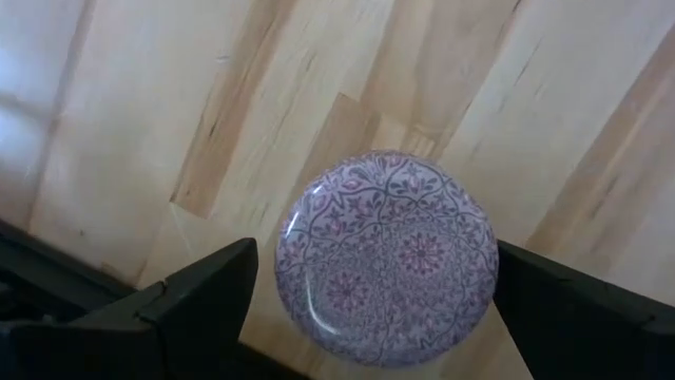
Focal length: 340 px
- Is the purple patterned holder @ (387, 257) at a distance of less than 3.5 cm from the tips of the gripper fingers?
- Yep.
